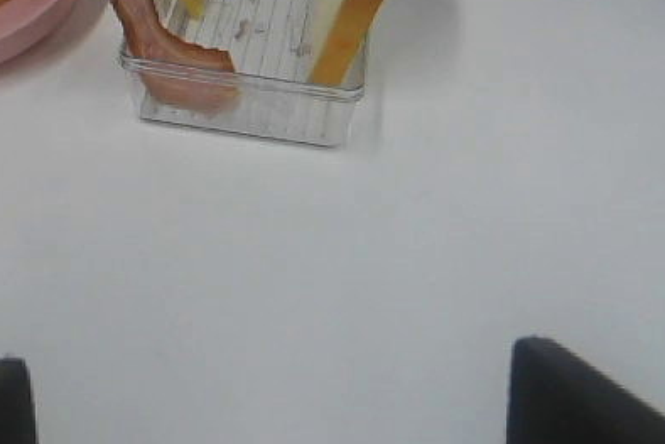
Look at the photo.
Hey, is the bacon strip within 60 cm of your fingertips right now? yes
